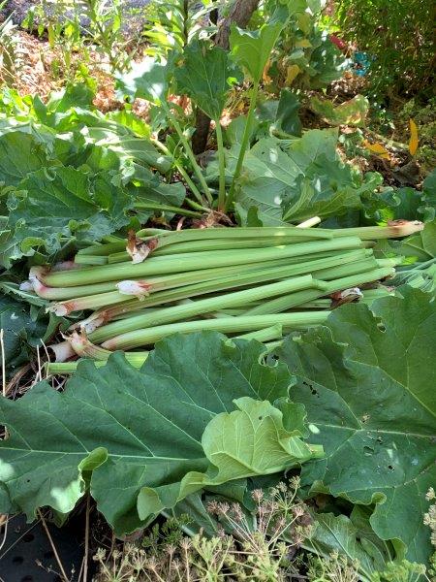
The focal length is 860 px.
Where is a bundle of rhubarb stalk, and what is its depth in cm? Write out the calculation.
Pixel: (209, 285)
Edges: (49, 308), (421, 227)
Apparent span = √((421 - 49)² + (308 - 227)²) = 381 px
True span ≈ 52.7 cm
Depth = focal length × true span / apparent span = 860 × 52.7 / 381 = 119.0 cm
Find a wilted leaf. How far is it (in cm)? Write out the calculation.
Pixel: (342, 111)
Edges: (311, 108), (367, 112)
Apparent span = √((367 - 311)² + (112 - 108)²) = 56 px
True span ≈ 11.0 cm
Depth = focal length × true span / apparent span = 860 × 11.0 / 56 = 168.9 cm
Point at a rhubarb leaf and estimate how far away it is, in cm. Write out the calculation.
Pixel: (242, 449)
Edges: (138, 501), (304, 414)
Apparent span = √((304 - 138)² + (501 - 414)²) = 187 px
True span ≈ 20.9 cm
Depth = focal length × true span / apparent span = 860 × 20.9 / 187 = 96.1 cm
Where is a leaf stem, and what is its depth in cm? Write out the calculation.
Pixel: (243, 144)
Edges: (228, 210), (258, 83)
Apparent span = √((258 - 228)² + (210 - 83)²) = 130 px
True span ≈ 19.8 cm
Depth = focal length × true span / apparent span = 860 × 19.8 / 130 = 131.0 cm
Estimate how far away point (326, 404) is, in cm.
106.8
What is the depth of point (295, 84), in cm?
169.5
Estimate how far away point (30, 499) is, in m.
0.977
